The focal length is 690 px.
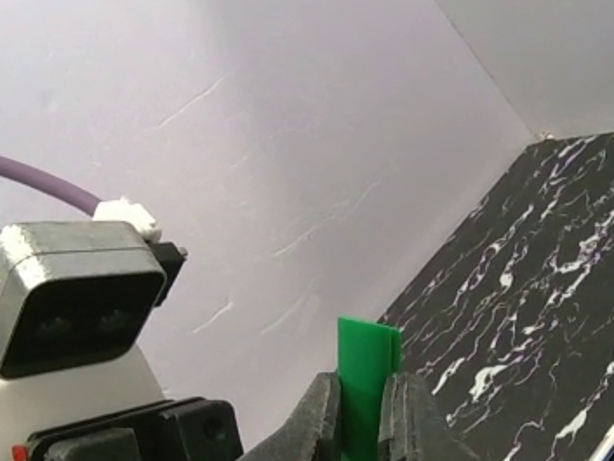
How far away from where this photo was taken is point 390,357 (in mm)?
143

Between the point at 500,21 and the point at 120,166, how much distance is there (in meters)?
0.46

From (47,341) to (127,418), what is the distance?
3.3 centimetres

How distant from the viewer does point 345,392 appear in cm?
14.0

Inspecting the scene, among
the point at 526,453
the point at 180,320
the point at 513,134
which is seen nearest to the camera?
the point at 526,453

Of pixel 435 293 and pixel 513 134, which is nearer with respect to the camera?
pixel 435 293

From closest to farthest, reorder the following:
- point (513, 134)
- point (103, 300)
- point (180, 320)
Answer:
point (103, 300) → point (180, 320) → point (513, 134)

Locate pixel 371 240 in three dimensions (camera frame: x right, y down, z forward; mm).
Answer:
(81, 14, 859)

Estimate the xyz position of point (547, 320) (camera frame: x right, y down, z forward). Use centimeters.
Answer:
(21.1, 7.9, 57.8)

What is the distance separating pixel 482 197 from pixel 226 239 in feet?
1.14

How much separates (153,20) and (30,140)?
17.8 centimetres

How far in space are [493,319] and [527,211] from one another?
0.570 ft

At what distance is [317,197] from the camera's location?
2.743 feet

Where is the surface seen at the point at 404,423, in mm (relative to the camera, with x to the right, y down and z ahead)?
(15, 30, 105)

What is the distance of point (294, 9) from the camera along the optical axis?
82.5 cm

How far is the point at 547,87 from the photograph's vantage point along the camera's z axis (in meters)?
0.83

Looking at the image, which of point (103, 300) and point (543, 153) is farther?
point (543, 153)

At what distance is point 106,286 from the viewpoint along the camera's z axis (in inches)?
7.79

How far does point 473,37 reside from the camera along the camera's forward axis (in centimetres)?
87.6

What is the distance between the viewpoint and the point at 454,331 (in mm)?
676

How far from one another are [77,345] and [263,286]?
60.9 cm

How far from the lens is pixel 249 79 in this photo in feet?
2.65

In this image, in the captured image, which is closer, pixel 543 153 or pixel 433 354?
pixel 433 354
